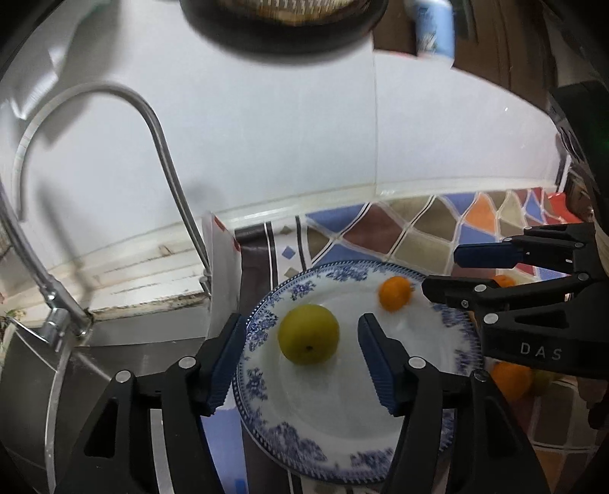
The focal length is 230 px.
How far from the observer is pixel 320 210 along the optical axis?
0.949ft

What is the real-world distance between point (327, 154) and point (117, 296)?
364 mm

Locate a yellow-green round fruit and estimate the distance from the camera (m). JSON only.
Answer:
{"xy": [308, 334], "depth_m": 0.158}

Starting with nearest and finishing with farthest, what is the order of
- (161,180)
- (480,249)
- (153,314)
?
(480,249) → (161,180) → (153,314)

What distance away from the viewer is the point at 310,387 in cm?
16.5

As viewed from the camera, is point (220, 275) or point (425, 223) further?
point (425, 223)

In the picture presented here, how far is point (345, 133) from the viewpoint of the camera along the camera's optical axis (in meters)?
0.250

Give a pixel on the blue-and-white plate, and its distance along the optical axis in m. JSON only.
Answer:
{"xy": [267, 403], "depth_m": 0.151}

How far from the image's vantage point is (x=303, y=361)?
0.528 feet

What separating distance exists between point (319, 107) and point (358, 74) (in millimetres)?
66

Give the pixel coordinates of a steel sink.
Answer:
(31,380)

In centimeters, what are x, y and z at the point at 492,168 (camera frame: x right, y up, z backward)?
(36.5, 17.1, -31.1)

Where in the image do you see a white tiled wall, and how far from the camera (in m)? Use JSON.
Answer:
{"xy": [286, 133], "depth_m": 0.239}

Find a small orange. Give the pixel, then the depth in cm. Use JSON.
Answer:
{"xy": [394, 293], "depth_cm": 20.2}

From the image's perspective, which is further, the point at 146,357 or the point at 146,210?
the point at 146,210

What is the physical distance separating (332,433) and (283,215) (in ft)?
0.787

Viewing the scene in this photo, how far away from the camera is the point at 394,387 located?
0.223ft

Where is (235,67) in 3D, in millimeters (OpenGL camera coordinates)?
(-69, 200, -178)

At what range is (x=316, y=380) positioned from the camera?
0.169 meters

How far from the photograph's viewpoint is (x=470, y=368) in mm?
141

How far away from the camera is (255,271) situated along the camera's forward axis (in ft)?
0.909

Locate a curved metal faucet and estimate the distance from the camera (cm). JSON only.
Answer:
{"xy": [152, 125], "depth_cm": 12.4}

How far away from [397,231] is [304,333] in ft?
0.717
